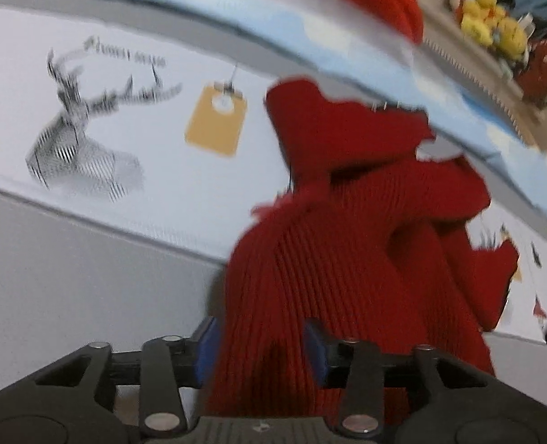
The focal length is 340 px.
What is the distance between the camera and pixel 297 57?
557 mm

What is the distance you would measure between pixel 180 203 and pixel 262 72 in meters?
0.287

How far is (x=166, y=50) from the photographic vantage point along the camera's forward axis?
0.427 metres

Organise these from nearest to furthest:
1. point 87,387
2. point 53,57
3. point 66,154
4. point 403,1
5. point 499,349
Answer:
1. point 87,387
2. point 66,154
3. point 53,57
4. point 499,349
5. point 403,1

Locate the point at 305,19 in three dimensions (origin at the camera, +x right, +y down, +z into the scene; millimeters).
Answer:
(68, -425, 610)

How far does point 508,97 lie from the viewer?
119.7 cm

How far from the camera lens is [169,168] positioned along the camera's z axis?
329 mm

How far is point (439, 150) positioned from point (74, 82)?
648 mm

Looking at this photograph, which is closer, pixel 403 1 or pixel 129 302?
pixel 129 302

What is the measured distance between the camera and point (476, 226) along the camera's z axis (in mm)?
551

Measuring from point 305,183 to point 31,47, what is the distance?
1.381 ft

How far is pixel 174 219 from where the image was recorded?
303 mm

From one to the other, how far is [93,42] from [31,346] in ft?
1.322

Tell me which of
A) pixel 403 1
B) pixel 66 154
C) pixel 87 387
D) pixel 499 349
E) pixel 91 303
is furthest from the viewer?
pixel 403 1

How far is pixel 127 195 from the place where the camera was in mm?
295

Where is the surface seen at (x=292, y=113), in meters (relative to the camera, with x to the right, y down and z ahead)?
(0.026, -0.142, 0.424)

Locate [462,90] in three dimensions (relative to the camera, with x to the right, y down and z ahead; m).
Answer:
(0.614, -0.435, 0.912)

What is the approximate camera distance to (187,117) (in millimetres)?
375

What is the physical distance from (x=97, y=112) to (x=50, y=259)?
7.05 inches

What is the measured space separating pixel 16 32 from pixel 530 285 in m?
1.061

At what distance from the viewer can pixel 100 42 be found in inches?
15.08

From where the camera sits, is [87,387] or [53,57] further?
[53,57]

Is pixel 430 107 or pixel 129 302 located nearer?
pixel 129 302
